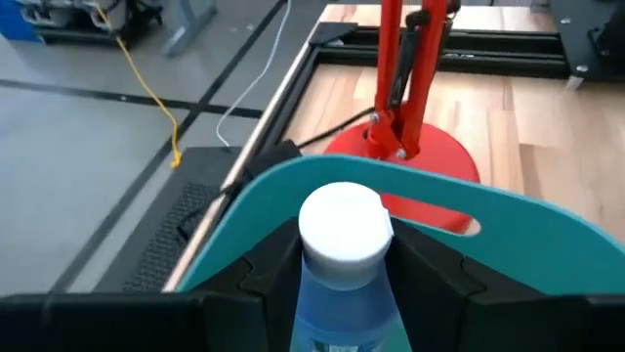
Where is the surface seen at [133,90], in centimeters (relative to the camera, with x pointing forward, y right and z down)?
(200.5, -116.2, -56.5)

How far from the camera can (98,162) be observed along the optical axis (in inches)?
64.25

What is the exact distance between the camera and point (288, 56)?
6.779 feet

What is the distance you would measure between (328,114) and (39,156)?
201.9cm

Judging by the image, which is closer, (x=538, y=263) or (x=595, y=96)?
(x=538, y=263)

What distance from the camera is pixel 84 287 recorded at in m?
1.206

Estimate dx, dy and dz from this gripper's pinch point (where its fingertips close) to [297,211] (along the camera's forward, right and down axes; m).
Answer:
(0.092, -0.021, 0.002)

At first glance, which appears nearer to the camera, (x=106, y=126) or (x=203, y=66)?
(x=106, y=126)

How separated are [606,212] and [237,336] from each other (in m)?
0.338

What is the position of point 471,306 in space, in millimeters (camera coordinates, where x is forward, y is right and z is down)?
(55, 28, 23)

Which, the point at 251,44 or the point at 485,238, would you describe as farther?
the point at 251,44

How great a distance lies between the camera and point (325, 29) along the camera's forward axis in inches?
18.38

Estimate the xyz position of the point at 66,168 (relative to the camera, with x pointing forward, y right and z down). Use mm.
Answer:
(1631, -1294, -53)

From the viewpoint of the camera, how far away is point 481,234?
6.68 inches

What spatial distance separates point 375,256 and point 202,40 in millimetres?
2593

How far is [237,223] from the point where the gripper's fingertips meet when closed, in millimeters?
82

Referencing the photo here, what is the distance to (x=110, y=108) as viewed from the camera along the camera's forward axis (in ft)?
6.272

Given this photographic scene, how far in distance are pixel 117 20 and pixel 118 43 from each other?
0.505ft

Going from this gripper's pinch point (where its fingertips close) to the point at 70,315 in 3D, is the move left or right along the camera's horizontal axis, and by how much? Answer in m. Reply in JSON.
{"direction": "left", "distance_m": 0.037}

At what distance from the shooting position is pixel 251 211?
0.178m

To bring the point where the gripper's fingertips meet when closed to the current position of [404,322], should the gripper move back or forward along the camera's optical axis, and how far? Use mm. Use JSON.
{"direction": "back", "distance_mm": 22}

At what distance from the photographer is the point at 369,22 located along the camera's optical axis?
0.495 meters

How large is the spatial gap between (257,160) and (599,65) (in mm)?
388

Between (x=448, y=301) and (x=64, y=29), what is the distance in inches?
126.70

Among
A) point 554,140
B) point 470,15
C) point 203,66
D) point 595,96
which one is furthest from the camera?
point 203,66

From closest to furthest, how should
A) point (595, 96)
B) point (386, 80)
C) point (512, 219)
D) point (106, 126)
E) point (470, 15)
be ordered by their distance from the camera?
point (512, 219), point (386, 80), point (595, 96), point (470, 15), point (106, 126)

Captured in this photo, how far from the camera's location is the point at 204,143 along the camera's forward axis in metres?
1.641
